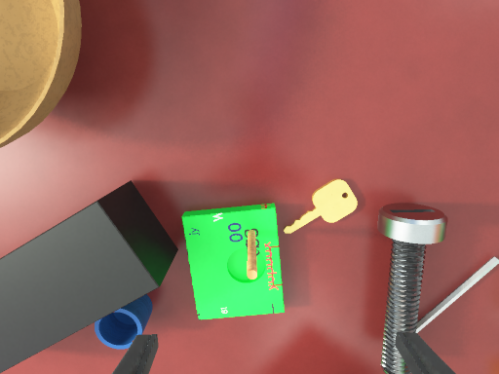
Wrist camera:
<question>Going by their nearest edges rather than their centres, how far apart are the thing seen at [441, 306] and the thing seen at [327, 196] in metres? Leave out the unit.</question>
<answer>0.10</answer>
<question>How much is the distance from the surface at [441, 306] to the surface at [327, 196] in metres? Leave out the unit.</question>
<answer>0.12</answer>
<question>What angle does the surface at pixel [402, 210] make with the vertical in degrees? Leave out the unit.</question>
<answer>0</answer>
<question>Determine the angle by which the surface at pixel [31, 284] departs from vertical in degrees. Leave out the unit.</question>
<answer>90</answer>
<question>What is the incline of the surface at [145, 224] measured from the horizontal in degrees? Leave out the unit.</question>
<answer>90</answer>
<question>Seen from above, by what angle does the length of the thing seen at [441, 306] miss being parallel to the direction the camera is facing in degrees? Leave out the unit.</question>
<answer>41</answer>
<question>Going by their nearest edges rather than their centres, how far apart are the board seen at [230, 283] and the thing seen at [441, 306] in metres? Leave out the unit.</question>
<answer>0.10</answer>
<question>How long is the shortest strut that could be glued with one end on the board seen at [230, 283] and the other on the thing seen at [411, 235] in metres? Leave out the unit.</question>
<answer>0.06</answer>
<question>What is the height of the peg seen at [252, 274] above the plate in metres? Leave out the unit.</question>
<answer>0.05</answer>
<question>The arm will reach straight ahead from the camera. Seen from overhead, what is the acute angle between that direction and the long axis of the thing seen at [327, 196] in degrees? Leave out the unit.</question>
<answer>56</answer>
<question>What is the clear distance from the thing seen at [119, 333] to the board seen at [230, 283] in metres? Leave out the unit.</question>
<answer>0.03</answer>
